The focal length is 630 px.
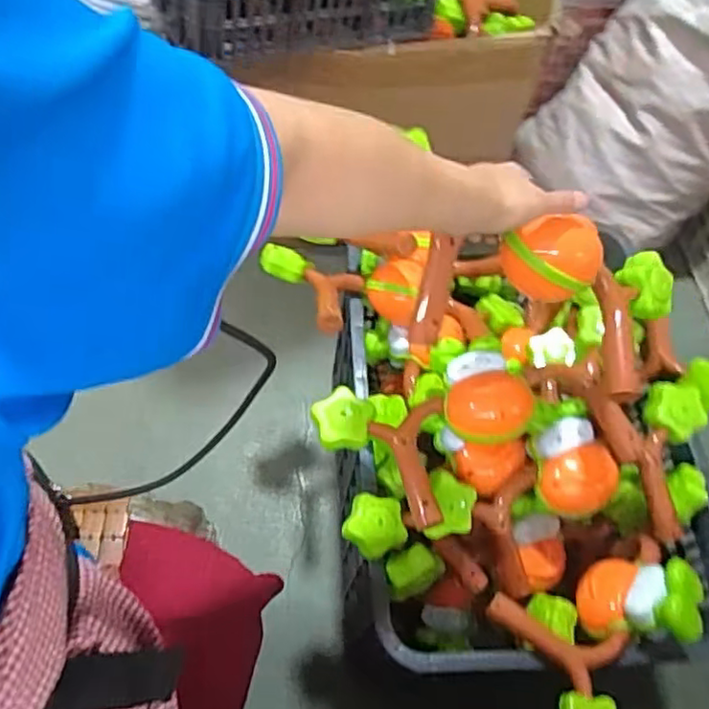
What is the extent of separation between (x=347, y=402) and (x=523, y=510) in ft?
0.778

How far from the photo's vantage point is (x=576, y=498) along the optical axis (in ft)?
2.223

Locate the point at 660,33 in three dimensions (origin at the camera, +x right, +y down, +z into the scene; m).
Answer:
(0.543, -0.569, 1.184)

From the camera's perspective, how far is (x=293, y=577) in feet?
3.346

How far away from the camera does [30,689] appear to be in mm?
295

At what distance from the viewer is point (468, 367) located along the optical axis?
0.693m

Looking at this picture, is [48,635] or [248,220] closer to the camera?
[248,220]

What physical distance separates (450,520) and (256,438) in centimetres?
55.3

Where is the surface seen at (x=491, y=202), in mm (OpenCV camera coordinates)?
(98, -108, 469)

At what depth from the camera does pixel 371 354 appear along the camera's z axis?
0.868m

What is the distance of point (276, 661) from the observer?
0.936m

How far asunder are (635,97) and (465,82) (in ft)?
1.362

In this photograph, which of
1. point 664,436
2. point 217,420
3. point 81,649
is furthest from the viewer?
point 217,420

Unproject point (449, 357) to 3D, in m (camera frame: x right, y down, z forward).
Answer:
(0.105, 0.006, 0.712)

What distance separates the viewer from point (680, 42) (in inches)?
45.79

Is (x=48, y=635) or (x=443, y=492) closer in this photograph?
(x=48, y=635)

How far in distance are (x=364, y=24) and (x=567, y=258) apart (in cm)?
59.1

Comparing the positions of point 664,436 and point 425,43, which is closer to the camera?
point 664,436

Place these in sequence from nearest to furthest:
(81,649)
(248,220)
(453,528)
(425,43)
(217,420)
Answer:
(248,220) → (81,649) → (453,528) → (425,43) → (217,420)

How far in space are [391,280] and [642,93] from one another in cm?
75.3

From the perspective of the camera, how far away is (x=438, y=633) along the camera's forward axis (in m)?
0.810

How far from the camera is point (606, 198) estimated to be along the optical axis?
131.5cm

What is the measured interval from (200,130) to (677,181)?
1.276 meters
